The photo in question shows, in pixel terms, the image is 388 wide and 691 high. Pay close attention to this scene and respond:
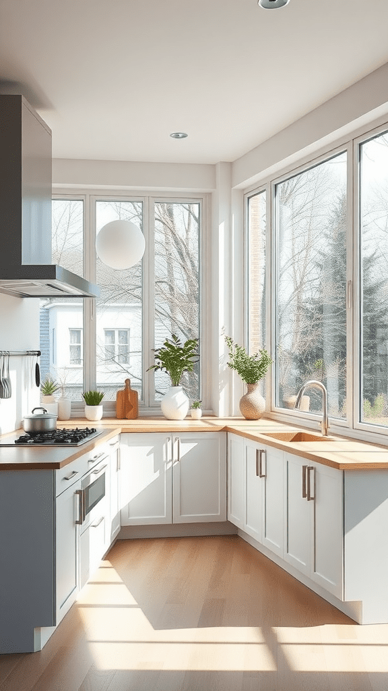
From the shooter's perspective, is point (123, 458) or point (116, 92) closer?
point (116, 92)

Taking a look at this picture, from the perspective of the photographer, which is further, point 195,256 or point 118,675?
point 195,256

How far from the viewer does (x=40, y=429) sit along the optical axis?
3869mm

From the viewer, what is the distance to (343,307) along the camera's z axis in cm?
399

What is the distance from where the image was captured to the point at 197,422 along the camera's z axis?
16.1 feet

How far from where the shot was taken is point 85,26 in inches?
116

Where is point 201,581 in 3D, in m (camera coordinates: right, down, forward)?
(0.04, 1.38, 3.79)

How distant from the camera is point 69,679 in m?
2.64

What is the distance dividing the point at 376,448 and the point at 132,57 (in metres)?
2.39

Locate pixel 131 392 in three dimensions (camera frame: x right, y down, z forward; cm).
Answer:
(-49, 37, 510)

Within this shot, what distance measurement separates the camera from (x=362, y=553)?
3104 mm

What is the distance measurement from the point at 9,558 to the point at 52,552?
0.63ft

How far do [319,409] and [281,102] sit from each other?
1.95 metres

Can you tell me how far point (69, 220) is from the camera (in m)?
5.33

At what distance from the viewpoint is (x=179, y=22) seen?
292cm

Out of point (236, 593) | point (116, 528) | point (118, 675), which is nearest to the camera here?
point (118, 675)

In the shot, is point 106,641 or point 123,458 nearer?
point 106,641

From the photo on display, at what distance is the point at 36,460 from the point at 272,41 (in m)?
2.28

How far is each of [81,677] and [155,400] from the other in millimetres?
2879

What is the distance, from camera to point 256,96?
3.82 meters

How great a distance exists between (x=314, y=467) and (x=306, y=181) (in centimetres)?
210

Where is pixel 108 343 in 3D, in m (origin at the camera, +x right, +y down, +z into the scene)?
(-0.71, -0.01, 5.37)

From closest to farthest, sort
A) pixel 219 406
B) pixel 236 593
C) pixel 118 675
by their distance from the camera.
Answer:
pixel 118 675
pixel 236 593
pixel 219 406
